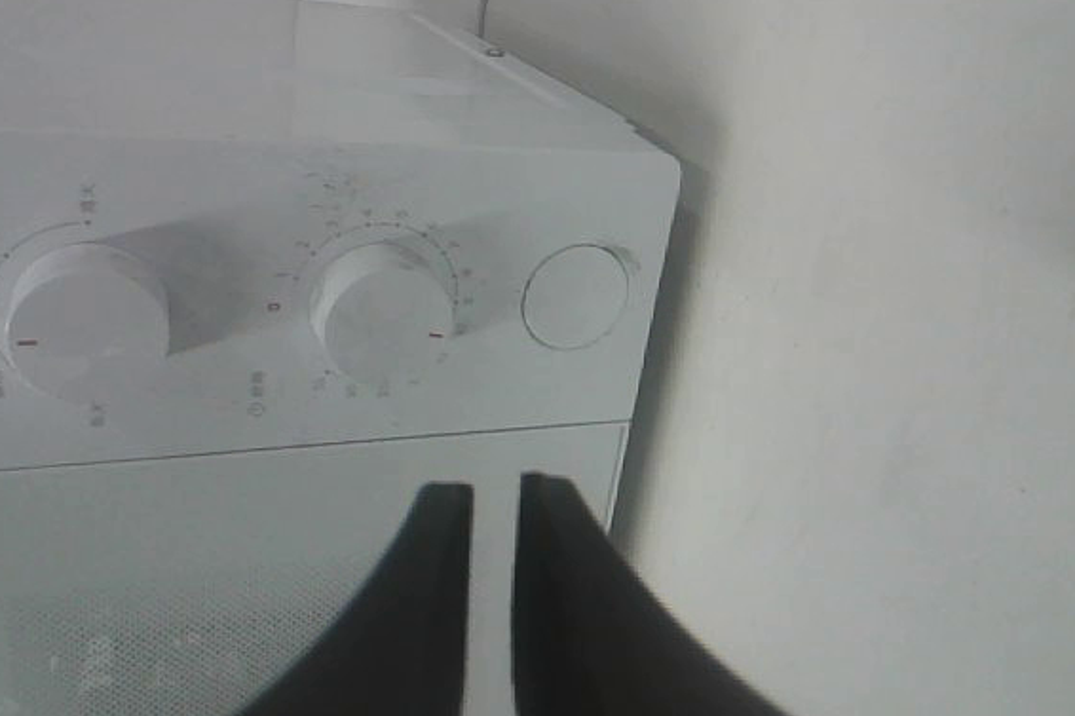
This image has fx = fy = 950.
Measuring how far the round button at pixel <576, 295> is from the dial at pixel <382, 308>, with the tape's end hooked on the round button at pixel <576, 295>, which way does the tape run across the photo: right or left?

left

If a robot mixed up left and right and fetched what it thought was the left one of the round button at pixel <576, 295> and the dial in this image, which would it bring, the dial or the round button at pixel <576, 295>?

the round button

